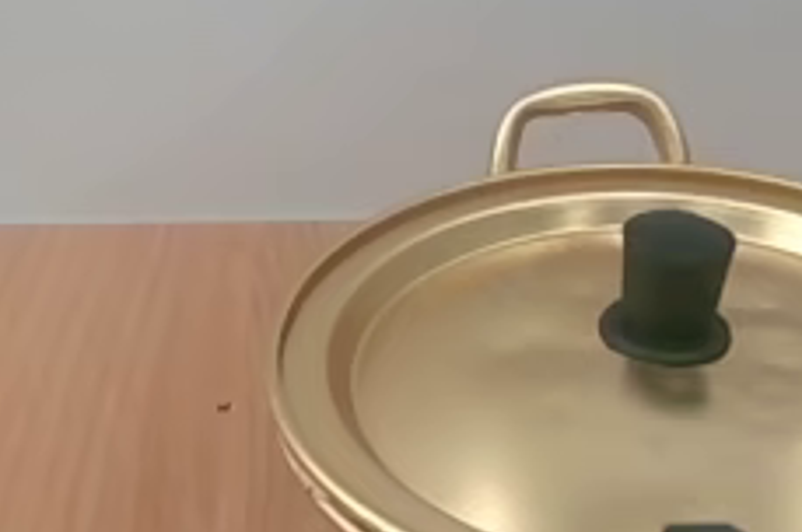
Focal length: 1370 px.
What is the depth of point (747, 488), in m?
0.25
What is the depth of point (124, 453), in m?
0.38
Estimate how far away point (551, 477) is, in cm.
25.4
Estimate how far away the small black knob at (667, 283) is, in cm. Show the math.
Physical size ~ 3.1 cm
Edge pixels: (664, 362), (670, 211)
Size in pixels = sqrt((670 - 664)**2 + (362 - 211)**2) = 151 px
Depth = focal length * physical size / size in pixels = 1370 * 3.1 / 151 = 28.1 cm
